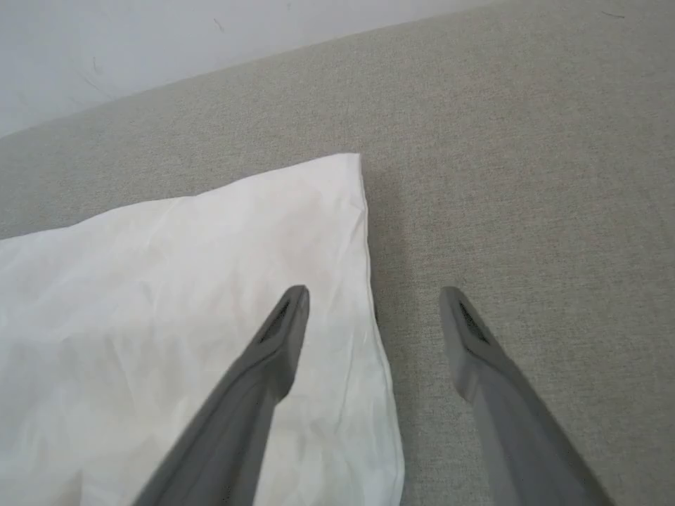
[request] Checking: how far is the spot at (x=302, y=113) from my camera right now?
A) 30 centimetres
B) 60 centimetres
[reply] A
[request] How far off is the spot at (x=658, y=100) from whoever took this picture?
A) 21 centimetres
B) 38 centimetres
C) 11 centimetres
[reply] A
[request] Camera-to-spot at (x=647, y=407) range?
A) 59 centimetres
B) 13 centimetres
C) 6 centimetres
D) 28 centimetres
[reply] B
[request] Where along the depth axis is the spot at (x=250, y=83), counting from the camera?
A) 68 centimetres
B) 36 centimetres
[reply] B
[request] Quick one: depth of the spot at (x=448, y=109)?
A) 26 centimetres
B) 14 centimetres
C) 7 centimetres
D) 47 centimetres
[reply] A
